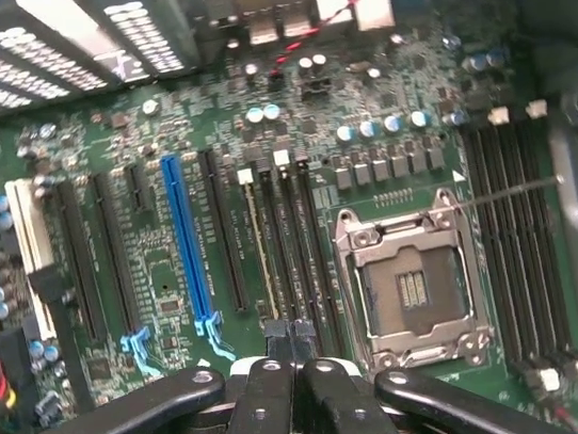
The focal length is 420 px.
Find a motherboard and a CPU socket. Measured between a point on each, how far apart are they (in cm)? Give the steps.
Motherboard: at (360, 190), depth ~ 23.5 cm
CPU socket: at (410, 275), depth ~ 23.5 cm
Gap in the image plane ~ 5.5 cm
Depth gap = 23.5 - 23.5 = 0.0 cm
Distance = sqrt(gap in the image plane**2 + depth gap**2) = sqrt(5.5**2 + 0.0**2) = 5.5 cm
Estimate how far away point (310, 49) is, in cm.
23.2
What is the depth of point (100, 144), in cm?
23.4
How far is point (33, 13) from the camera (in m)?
0.133
